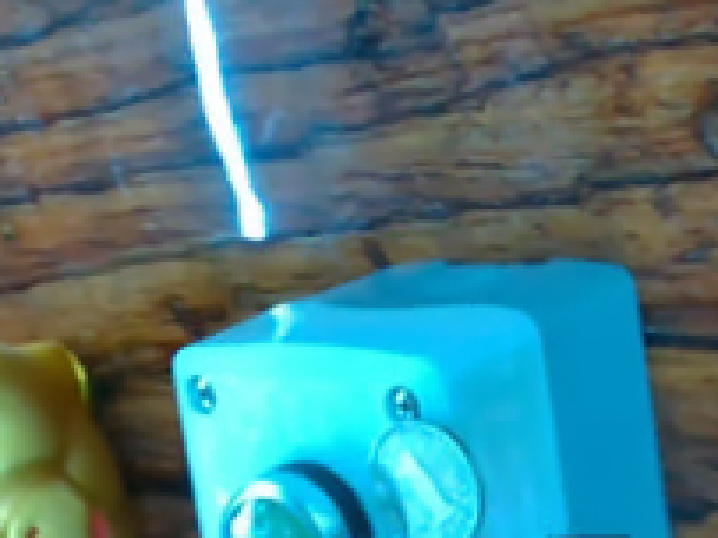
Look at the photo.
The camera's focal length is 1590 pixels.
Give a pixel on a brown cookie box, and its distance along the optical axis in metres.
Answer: This image doesn't seem to have a brown cookie box in it.
The small silvery coin vs the spot at (15, 235): is the first one farther from the camera? True or false?
Answer: False
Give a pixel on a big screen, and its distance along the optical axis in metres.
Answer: I can't spot any big screen.
